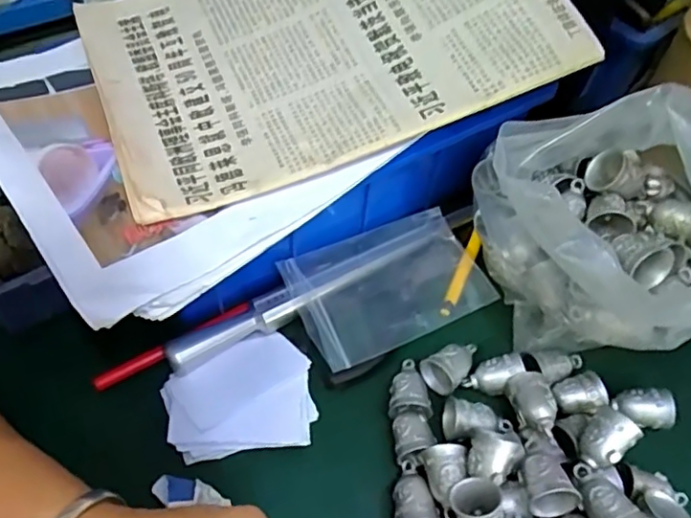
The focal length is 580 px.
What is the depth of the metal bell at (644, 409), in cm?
33.9
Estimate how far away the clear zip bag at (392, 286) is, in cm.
37.4
